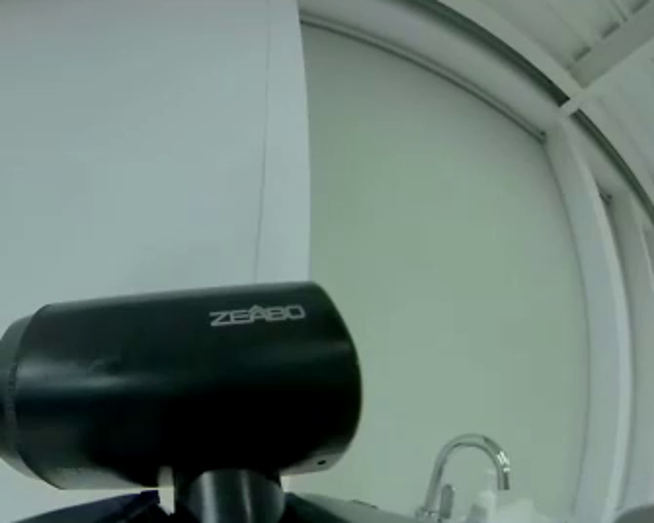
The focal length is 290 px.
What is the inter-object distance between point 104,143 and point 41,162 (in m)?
0.136

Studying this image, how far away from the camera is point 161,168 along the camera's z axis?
0.515 meters

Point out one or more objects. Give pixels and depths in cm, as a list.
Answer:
- black hair dryer [170, 389]: 7.5 cm

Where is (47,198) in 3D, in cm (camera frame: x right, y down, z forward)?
(-49.1, -16.0, 40.3)

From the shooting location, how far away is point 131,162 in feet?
1.628

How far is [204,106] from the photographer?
615 mm

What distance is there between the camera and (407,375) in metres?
0.762

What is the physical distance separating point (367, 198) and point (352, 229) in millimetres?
130

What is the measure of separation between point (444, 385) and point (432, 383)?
4.6 centimetres

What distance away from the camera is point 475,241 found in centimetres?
108.1

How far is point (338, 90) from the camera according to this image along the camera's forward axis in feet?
3.561

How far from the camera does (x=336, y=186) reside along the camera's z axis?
88.8 centimetres

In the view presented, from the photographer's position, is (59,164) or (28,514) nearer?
(28,514)

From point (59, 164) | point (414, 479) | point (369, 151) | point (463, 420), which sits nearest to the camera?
point (59, 164)

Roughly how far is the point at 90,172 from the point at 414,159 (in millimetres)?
983

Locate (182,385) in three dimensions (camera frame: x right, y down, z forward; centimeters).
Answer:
(-4.3, 3.7, 7.7)

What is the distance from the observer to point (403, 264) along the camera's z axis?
0.885 metres

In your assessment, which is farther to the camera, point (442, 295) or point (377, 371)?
point (442, 295)
